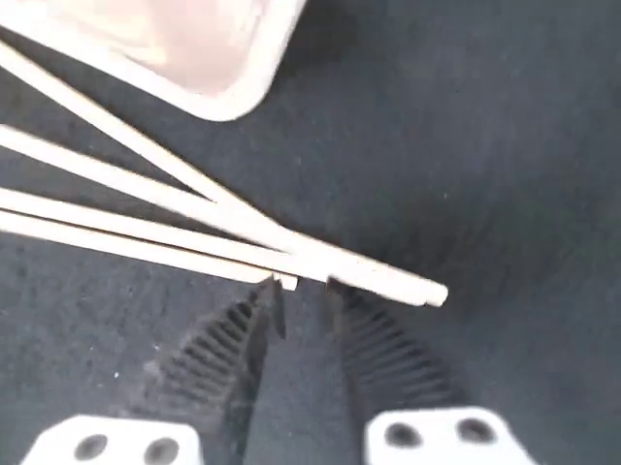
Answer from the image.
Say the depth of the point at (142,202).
That's 158 millimetres.

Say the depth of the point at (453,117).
That's 158 millimetres.

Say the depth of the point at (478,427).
That's 77 millimetres.

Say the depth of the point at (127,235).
That's 160 millimetres.

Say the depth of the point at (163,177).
That's 157 millimetres.

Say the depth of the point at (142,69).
That's 149 millimetres.

